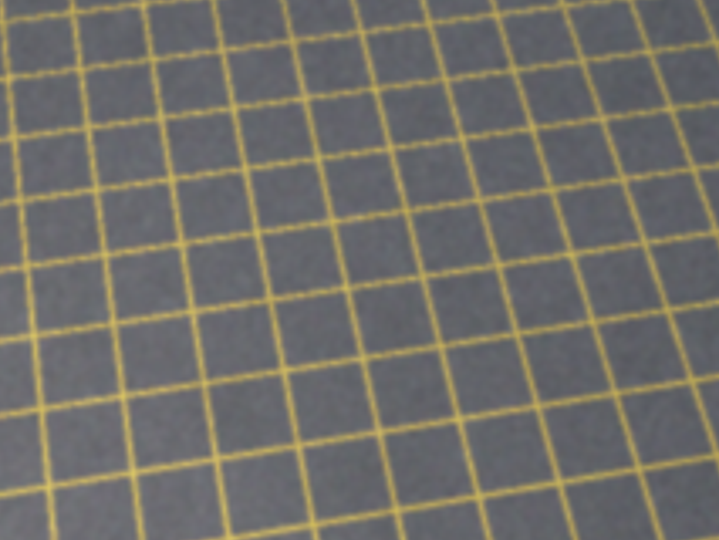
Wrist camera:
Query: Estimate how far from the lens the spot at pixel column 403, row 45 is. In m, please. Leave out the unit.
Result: 0.573
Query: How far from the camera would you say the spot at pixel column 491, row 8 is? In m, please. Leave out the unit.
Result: 0.586
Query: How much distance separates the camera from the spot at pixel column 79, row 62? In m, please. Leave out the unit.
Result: 0.559
